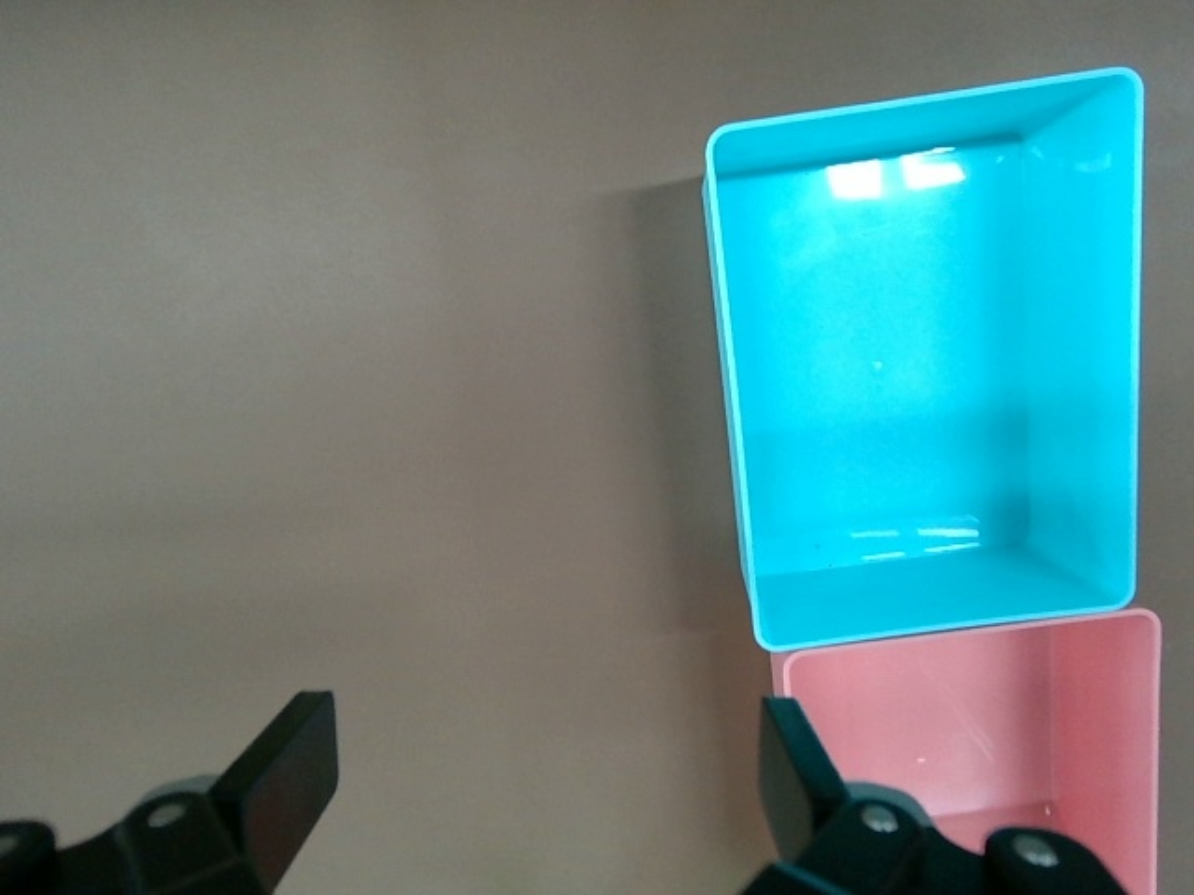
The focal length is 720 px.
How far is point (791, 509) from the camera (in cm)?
54.4
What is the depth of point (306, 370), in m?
0.523
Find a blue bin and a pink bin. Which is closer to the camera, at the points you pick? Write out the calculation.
Blue bin: pixel (926, 256), depth ~ 50.6 cm
Pink bin: pixel (1004, 726), depth ~ 57.4 cm
Compare the depths: 50.6 < 57.4
Closer to the camera: blue bin
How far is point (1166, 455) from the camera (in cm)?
53.0
